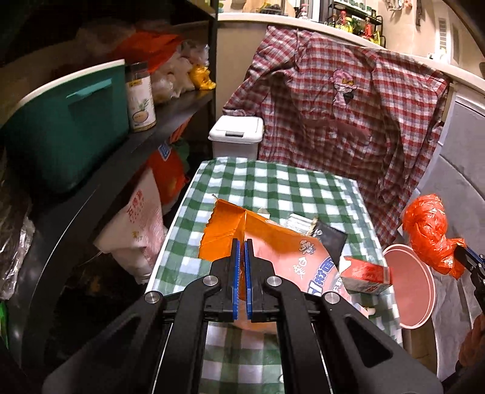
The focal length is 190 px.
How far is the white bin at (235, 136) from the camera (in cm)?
67.8
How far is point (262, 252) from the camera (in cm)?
15.5
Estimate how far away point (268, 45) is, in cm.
55.6
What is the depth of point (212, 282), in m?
0.08
